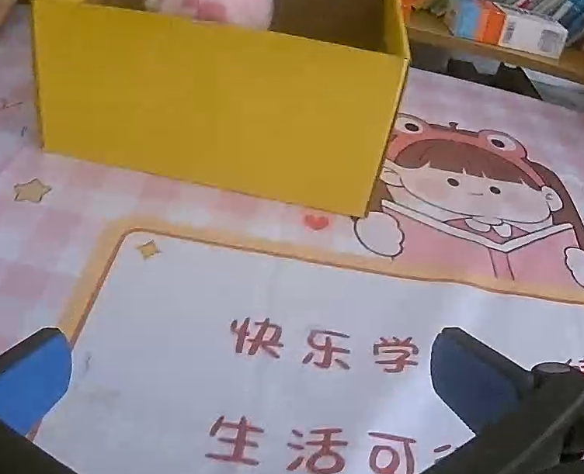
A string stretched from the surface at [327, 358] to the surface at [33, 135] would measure 27.8cm.
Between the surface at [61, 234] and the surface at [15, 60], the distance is 26.5cm.
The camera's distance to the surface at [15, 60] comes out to 49.3cm.
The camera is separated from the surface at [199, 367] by 27.9cm.
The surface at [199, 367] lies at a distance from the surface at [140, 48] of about 19.0cm.
